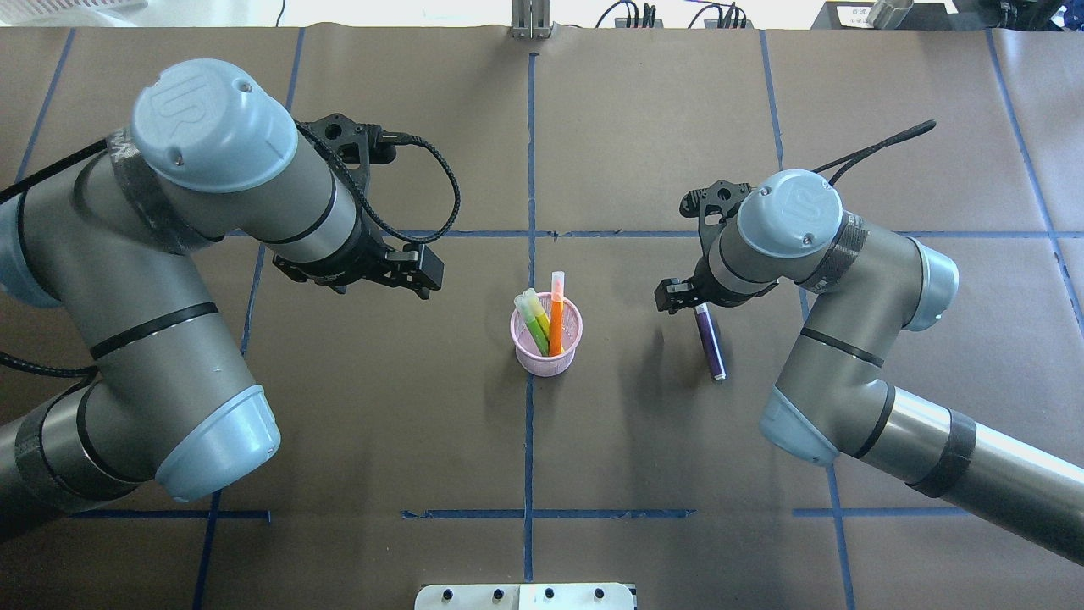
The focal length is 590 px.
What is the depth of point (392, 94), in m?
0.99
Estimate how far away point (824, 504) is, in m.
0.76
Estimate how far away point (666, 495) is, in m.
0.77
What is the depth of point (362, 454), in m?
0.78
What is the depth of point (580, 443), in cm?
78.8
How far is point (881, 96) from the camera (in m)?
0.99
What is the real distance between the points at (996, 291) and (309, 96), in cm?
110.3
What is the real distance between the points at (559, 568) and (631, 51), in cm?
82.8
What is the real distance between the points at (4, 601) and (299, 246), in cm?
67.8
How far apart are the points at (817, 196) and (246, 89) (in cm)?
43.6
